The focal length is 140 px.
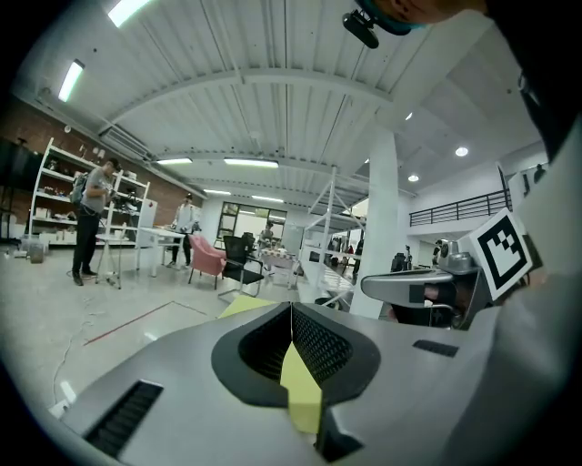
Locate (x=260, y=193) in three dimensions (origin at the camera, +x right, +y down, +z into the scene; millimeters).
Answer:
(-1046, -1520, 4940)

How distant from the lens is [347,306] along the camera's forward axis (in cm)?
163.0

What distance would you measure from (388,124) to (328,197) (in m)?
1.336

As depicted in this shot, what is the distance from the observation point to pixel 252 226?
16.898ft

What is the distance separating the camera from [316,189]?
14.517 feet

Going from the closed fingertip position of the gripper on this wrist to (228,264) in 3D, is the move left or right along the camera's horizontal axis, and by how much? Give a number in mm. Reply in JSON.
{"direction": "left", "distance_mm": 904}

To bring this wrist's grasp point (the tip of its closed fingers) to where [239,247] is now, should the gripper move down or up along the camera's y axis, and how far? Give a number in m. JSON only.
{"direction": "down", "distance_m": 0.162}

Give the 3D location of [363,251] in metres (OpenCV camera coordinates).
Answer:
(0.808, 0.190, 1.373)

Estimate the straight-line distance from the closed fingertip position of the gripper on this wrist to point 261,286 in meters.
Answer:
2.993

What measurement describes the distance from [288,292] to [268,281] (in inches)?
26.45

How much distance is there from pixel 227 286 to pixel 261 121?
3.036 meters

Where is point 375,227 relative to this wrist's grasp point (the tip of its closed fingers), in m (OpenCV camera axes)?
(0.851, -0.124, 1.123)

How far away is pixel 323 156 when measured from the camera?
2.596m

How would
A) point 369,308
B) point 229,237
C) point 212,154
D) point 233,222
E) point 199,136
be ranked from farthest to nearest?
1. point 233,222
2. point 212,154
3. point 199,136
4. point 229,237
5. point 369,308

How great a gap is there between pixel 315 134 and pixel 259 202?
3.508 meters

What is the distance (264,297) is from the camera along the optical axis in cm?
232.3

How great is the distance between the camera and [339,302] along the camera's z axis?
1554mm

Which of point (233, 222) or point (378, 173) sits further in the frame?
point (233, 222)

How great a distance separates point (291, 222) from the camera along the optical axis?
201.88 inches

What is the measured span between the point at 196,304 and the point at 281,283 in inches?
80.49

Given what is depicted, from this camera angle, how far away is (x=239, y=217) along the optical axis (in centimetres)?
515.2

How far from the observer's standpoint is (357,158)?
85.64 inches

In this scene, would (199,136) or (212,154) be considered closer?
(199,136)

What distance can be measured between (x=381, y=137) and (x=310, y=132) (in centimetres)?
119.9

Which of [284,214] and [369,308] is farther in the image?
[284,214]

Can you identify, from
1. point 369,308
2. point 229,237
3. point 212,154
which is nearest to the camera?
point 369,308

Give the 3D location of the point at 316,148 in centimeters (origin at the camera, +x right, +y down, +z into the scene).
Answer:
(53.6, -167.4, 241.1)
